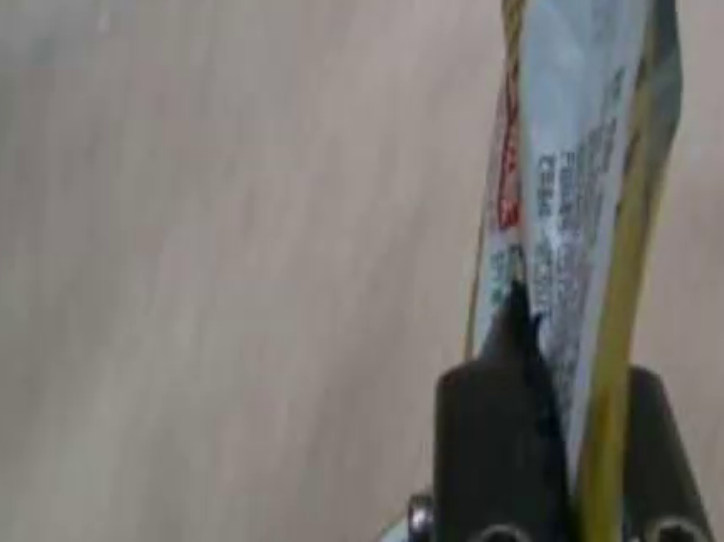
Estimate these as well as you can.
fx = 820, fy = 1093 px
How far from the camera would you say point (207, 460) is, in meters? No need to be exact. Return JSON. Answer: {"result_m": 0.22}
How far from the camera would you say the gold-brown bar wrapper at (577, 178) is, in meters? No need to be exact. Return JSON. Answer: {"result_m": 0.12}
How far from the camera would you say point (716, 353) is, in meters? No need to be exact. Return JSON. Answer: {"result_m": 0.25}
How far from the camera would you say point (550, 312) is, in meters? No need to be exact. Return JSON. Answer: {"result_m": 0.12}
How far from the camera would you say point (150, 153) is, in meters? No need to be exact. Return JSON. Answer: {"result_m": 0.31}
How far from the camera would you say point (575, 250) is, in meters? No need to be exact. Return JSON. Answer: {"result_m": 0.11}
